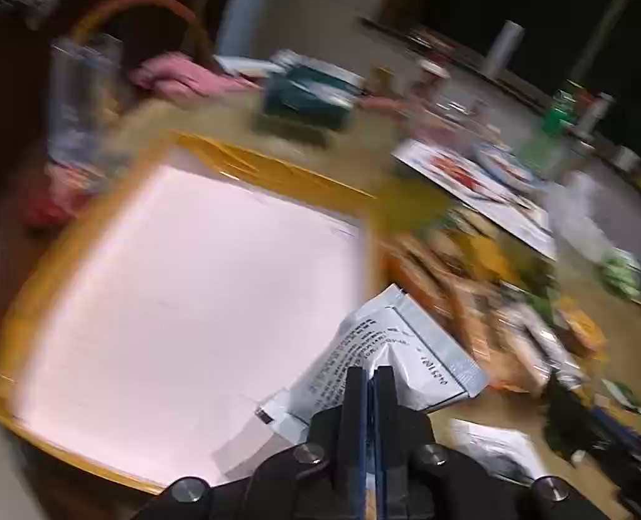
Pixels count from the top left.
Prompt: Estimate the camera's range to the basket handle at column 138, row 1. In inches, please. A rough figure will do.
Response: 40 in.

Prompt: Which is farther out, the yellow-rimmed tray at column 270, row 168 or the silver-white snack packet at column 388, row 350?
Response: The yellow-rimmed tray.

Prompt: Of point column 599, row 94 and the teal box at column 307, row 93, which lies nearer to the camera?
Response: The teal box at column 307, row 93.

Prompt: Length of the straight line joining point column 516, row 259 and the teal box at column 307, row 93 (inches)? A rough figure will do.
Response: 15 in.

